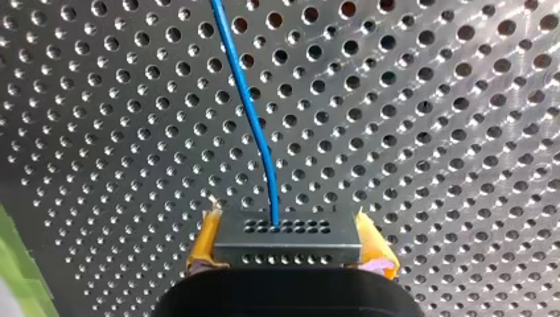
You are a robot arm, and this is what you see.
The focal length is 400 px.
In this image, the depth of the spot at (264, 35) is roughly 23 cm.
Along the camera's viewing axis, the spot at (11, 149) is 29 cm out.
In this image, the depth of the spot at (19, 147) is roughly 29 cm.
